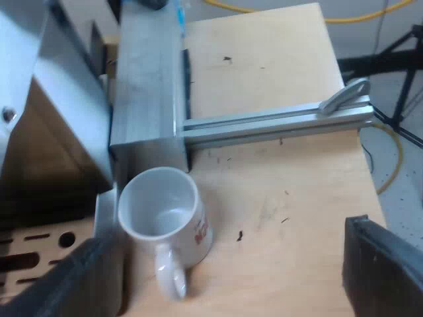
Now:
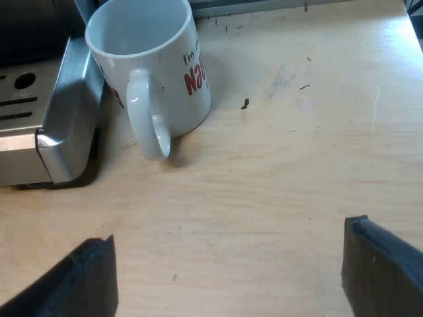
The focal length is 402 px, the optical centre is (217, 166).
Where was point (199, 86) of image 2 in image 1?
[204, 235]
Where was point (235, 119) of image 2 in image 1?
[233, 251]
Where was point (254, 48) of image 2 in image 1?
[243, 181]
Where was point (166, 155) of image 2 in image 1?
[182, 296]
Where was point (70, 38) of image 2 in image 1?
[98, 196]
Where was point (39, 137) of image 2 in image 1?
hidden
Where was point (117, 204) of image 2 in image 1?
out of view
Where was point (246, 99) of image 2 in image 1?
[240, 231]
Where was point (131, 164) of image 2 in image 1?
[154, 296]
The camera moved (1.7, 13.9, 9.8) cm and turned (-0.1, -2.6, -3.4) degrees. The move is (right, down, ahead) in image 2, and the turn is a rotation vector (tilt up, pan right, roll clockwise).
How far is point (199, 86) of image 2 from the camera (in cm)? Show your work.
Match in image 1: (204, 235)
Lens distortion: small
Corrected for the turn = (204, 235) rotated by (0.1, 2.6, 3.4) degrees = (218, 234)
Shift in y = 234 - 86 = 148 px
Pixels from centre = 234 - 166 = 68 px
Depth = (focal length * move down - pixels from centre * move ahead) / shift = (402 * 13.9 - 68 * 9.8) / 148 = (5587.8 - 666.4) / 148 = 4921.4 / 148 = 33.3 cm
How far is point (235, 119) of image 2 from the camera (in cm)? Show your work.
Match in image 1: (233, 251)
Lens distortion: small
Corrected for the turn = (233, 251) rotated by (0.1, 2.6, 3.4) degrees = (246, 252)
Shift in y = 252 - 119 = 133 px
Pixels from centre = 252 - 166 = 86 px
Depth = (focal length * move down - pixels from centre * move ahead) / shift = (402 * 13.9 - 86 * 9.8) / 133 = (5587.8 - 842.8) / 133 = 4745 / 133 = 35.7 cm
